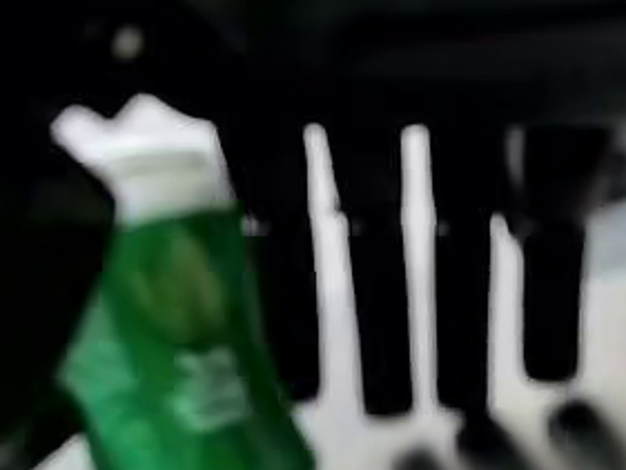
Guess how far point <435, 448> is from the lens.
161 millimeters

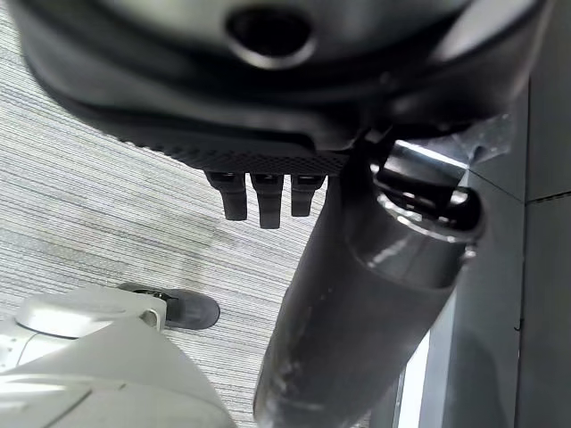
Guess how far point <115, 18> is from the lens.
41 millimeters

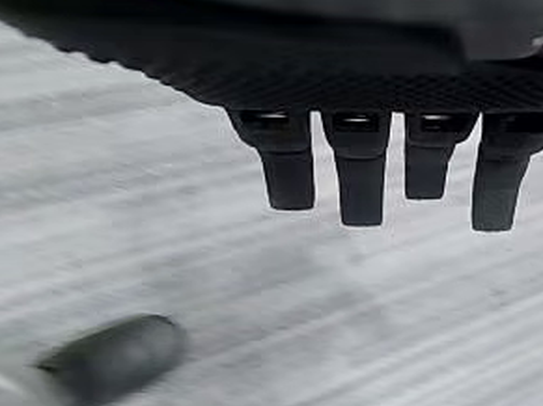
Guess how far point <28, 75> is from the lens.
581 millimeters

